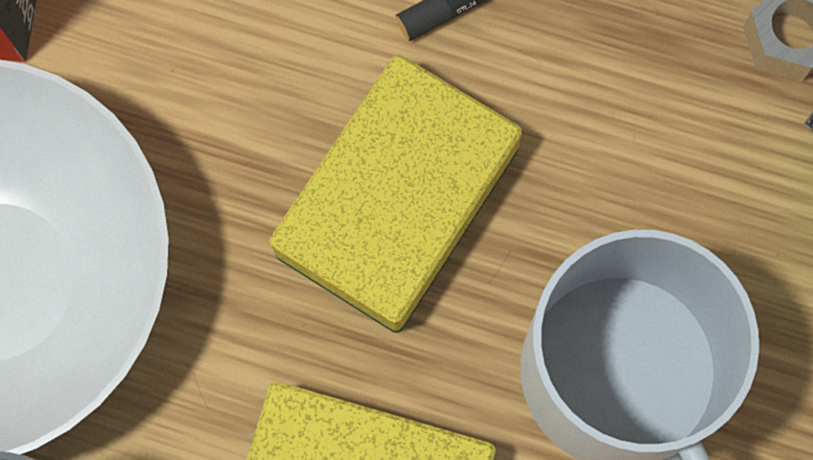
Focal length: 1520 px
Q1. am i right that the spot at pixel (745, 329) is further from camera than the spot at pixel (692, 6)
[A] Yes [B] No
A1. [B]

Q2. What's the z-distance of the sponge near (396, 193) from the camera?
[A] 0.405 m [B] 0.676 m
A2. [B]

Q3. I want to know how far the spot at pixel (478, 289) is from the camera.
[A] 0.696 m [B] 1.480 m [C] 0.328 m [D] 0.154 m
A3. [A]

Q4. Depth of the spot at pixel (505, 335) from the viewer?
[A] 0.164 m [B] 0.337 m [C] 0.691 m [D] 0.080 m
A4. [C]

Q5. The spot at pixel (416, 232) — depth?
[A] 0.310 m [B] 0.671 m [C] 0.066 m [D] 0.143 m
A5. [B]

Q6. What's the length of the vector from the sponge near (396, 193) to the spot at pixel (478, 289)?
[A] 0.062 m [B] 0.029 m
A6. [A]

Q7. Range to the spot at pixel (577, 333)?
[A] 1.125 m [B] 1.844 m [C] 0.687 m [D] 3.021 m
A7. [C]

